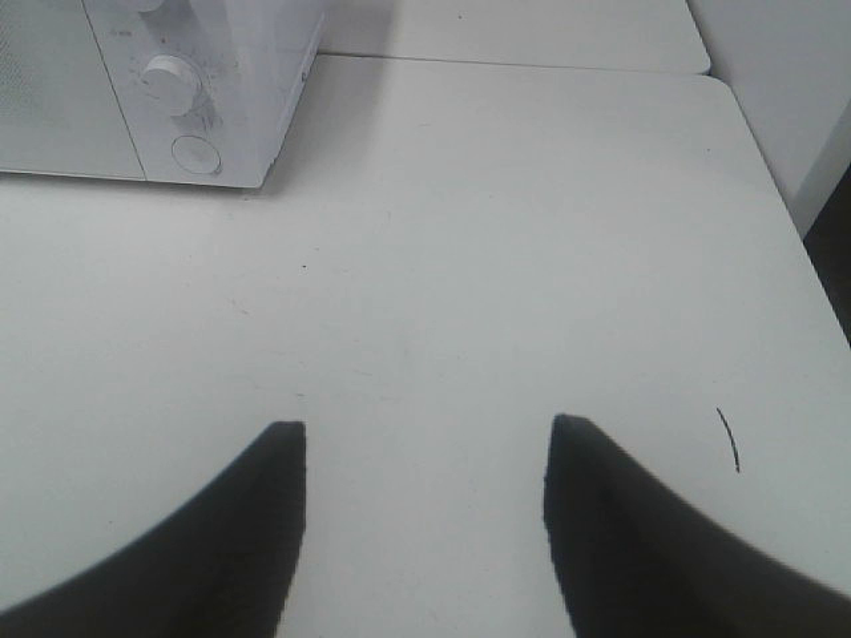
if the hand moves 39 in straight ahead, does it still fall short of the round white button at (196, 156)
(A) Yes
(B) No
(B)
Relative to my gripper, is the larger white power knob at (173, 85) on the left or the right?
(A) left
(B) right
(A)
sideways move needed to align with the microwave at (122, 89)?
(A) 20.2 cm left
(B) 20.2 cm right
(A)
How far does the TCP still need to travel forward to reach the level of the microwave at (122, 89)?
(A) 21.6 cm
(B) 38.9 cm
(B)
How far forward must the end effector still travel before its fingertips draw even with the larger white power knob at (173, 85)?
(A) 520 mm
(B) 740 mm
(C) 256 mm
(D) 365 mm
(D)
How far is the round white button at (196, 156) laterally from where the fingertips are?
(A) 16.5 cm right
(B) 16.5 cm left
(B)
